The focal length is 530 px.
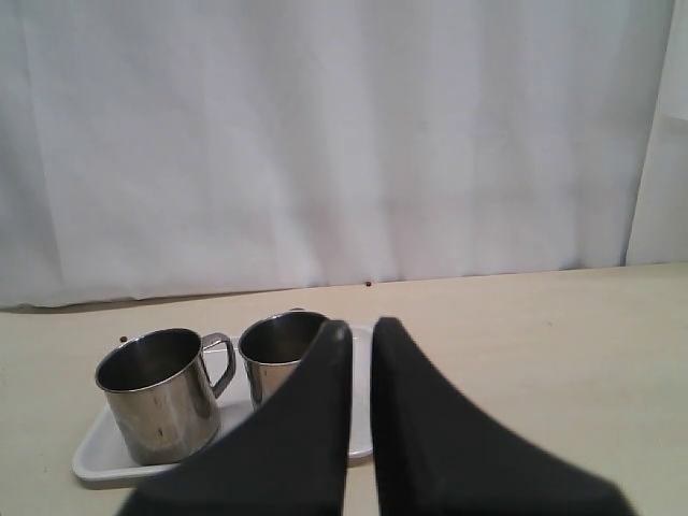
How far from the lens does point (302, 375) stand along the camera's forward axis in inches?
3.51

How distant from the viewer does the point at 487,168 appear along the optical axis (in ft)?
2.30

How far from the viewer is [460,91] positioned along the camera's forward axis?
0.66 m

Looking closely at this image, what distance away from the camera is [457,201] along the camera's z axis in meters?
0.72

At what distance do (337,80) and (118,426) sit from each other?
0.44 m

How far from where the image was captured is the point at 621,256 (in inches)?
30.02

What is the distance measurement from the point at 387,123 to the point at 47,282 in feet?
1.65

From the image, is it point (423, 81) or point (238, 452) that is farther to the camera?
point (423, 81)

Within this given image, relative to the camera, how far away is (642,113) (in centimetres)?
68.7

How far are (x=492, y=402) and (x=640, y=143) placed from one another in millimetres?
430

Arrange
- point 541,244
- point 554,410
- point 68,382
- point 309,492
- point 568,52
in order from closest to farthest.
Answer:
1. point 309,492
2. point 554,410
3. point 68,382
4. point 568,52
5. point 541,244

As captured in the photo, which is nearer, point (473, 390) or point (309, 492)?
point (309, 492)

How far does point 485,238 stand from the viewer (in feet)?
2.42

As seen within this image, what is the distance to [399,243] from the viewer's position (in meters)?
0.73

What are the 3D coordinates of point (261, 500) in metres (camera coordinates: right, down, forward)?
(-0.008, 0.026, 0.052)

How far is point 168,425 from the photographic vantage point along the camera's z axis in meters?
0.43

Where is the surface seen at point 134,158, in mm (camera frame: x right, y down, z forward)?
(-262, -98, 670)

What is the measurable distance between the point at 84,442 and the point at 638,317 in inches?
22.98

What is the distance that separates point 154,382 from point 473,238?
1.490 ft

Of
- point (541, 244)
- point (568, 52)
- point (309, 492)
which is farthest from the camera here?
point (541, 244)

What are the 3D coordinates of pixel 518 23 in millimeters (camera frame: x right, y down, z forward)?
(208, -254, 636)

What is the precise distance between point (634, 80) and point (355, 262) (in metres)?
0.42
